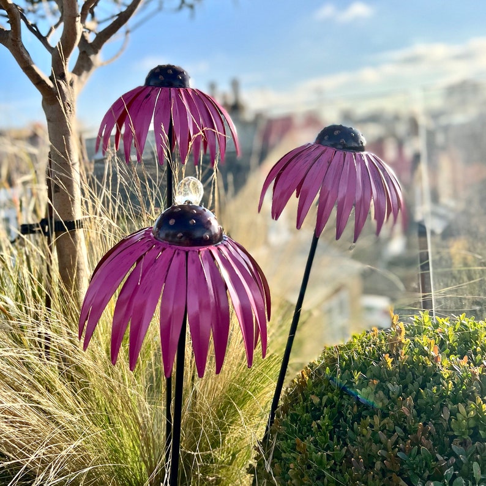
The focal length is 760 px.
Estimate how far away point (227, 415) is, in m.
1.10
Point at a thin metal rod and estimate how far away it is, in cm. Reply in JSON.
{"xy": [170, 378], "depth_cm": 81.9}
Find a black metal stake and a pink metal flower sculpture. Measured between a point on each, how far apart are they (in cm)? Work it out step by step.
Black metal stake: at (291, 336), depth ≈ 94.0 cm
Pink metal flower sculpture: at (334, 188), depth ≈ 86.5 cm
Gap in the image plane ≈ 18.4 cm
Depth gap = 94.0 - 86.5 = 7.5 cm
Total distance = sqrt(gap in the image plane^2 + depth gap^2) = sqrt(18.4^2 + 7.5^2) = 19.9 cm
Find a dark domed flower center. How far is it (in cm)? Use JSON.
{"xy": [188, 226], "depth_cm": 73.6}
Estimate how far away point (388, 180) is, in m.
0.91
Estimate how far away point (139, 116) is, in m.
0.94
